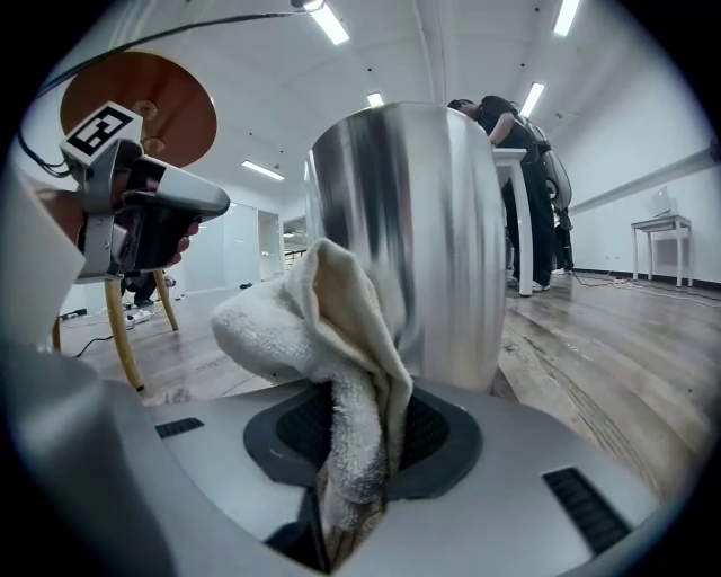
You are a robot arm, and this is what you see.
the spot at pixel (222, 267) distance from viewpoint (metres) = 3.71
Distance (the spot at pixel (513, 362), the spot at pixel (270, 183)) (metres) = 6.66
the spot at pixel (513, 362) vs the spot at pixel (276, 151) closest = spot at pixel (513, 362)
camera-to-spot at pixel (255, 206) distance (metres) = 4.41
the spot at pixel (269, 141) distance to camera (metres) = 3.19
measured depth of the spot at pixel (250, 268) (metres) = 4.60
